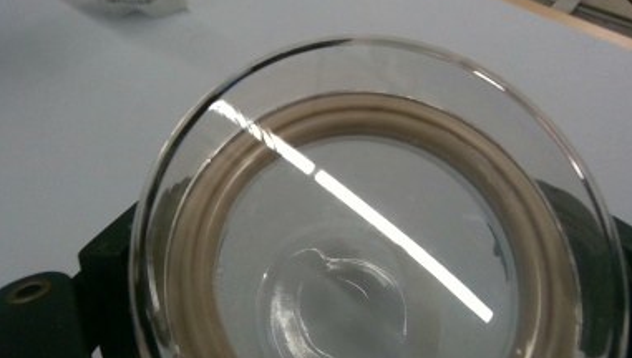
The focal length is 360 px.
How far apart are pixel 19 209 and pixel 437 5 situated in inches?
13.59

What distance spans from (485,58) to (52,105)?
1.070 ft

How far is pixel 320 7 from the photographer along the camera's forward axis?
313 millimetres

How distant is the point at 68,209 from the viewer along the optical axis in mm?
220

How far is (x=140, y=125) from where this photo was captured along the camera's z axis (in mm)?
252

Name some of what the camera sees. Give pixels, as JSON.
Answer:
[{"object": "clear glass lid", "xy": [370, 222]}]

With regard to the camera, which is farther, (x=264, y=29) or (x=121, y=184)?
(x=264, y=29)

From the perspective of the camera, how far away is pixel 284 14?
30.9 cm

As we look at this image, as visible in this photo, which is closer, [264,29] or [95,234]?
[95,234]

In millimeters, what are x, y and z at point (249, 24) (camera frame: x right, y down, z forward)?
(-56, -132, 304)

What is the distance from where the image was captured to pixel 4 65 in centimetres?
28.6

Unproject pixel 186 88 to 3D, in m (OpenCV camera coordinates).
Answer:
(-0.096, -0.067, 0.268)

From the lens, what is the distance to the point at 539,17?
29.7 cm

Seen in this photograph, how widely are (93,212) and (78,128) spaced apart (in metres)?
0.072

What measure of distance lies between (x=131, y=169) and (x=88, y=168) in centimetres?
2.9

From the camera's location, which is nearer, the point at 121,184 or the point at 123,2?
the point at 121,184

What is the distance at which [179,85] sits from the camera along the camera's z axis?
270 mm

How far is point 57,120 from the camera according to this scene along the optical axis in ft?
0.841
